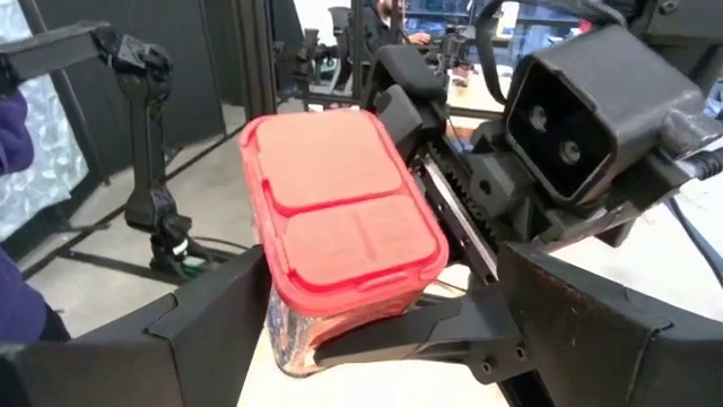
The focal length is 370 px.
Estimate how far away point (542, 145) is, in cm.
13.2
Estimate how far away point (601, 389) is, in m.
0.074
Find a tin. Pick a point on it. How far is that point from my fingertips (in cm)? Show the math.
Where the fingertips would meet: pixel (394, 265), depth: about 10.9 cm
Tin: pixel (338, 226), depth: about 8.7 cm
Ahead = object depth - fingertip depth = 8.7 - 10.9 = -2.2 cm
Right of the fingertips: about -1.5 cm
Down from the fingertips: about -1.3 cm
Straight-line distance = sqrt(ahead^2 + right^2 + down^2) = sqrt((-2.2)^2 + (-1.5)^2 + (-1.3)^2) = 3.0 cm
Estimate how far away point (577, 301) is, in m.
0.080
